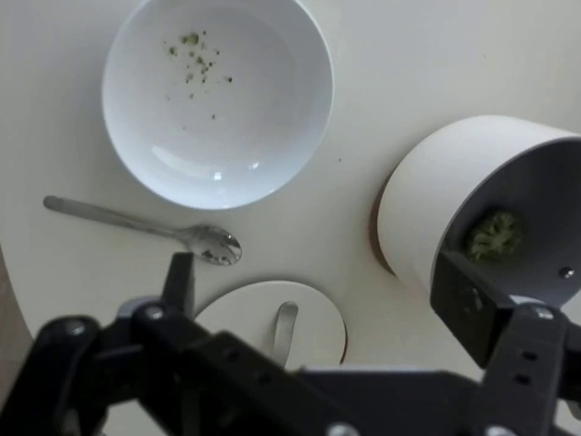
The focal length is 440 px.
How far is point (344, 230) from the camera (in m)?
0.489
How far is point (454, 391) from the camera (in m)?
0.089
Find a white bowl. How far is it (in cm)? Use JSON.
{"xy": [216, 132], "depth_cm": 39.5}
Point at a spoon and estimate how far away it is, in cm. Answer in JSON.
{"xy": [210, 243], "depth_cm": 42.9}
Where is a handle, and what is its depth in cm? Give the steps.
Position in the image: (68, 206)
Edges: (44, 200), (175, 232)
Size in the image = sqrt((175 - 44)**2 + (232 - 200)**2) = 135 px
Actual size ~ 12.1 cm
Distance from the camera = focal length * actual size / size in the image = 440 * 12.1 / 135 = 39.4 cm
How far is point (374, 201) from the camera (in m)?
0.482
